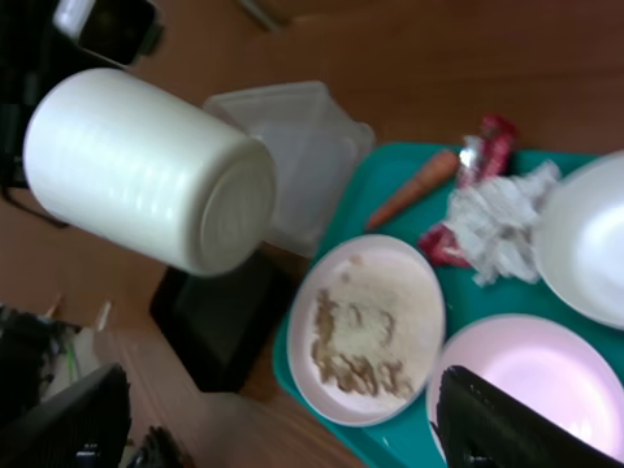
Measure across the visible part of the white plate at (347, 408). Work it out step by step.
True size ≈ 18.3 cm
Edge pixels: (324, 416), (406, 244)
Size in pixels = sqrt((406 - 324)^2 + (416 - 244)^2) = 191 px
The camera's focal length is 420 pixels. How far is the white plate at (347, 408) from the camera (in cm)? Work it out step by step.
Distance from the camera = focal length * true size / size in pixels = 420 * 18.3 / 191 = 40.2 cm
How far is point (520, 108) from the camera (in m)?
0.40
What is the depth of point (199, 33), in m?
0.93
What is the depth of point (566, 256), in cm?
28.8
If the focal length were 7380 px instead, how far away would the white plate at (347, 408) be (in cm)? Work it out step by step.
Distance from the camera = focal length * true size / size in pixels = 7380 * 18.3 / 191 = 707.1 cm
